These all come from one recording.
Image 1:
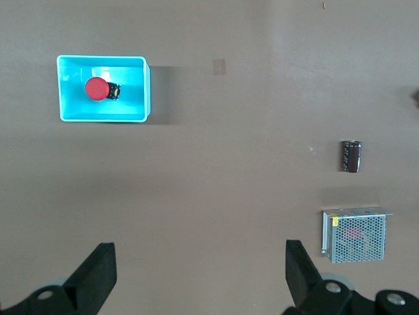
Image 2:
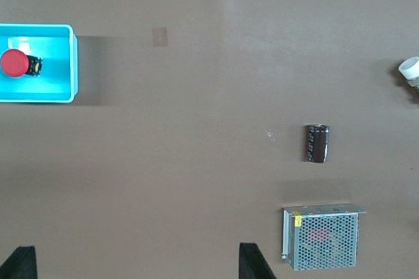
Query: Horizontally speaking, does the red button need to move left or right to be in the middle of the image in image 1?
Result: right
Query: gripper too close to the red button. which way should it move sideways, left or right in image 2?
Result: right
